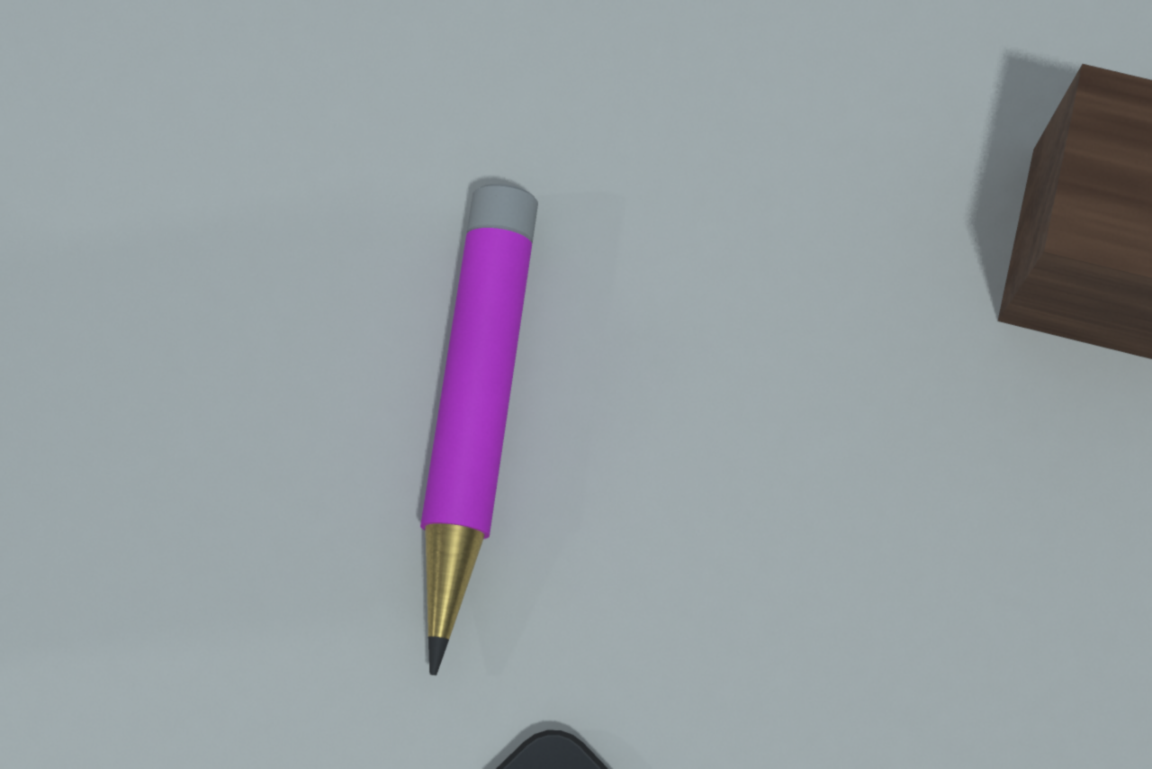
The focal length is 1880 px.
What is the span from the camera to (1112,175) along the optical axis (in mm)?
480

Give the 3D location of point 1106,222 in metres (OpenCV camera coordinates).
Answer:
(0.135, -0.041, 0.476)

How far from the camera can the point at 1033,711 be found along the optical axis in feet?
1.62

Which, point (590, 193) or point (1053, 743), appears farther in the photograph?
point (590, 193)

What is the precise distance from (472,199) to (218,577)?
0.410 feet

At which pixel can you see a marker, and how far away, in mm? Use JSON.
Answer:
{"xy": [474, 400], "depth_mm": 499}

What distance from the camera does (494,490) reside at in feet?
1.64

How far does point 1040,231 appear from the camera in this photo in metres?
0.49

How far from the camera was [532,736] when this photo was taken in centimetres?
48.5

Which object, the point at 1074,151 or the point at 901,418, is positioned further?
the point at 901,418

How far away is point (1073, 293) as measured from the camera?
1.619 ft

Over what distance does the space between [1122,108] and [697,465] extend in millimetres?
146

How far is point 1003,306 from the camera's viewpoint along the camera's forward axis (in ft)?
1.71

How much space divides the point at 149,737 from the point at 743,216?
21.7 cm

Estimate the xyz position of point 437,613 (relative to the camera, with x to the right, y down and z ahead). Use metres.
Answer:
(-0.036, 0.060, 0.488)

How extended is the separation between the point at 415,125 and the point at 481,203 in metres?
0.04

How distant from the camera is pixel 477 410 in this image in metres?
0.50
